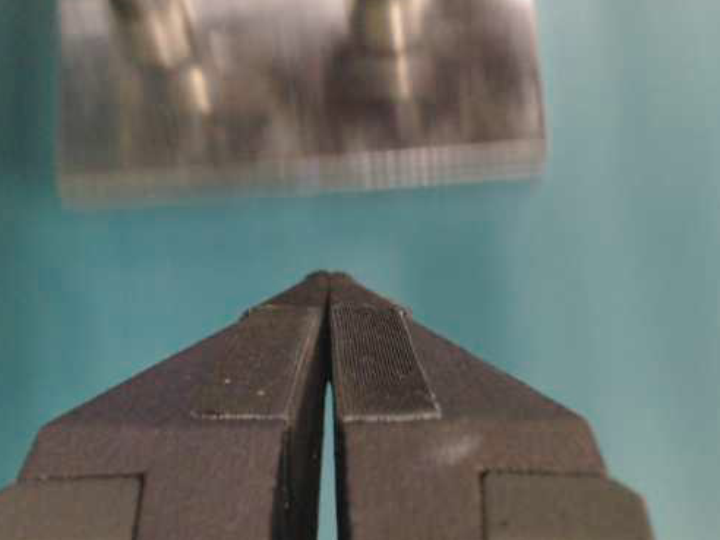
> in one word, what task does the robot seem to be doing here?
reaching
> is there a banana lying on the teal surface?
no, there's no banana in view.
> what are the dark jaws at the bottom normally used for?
they're used for gripping and picking things up.
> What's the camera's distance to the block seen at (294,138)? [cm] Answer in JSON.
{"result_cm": 28.0}
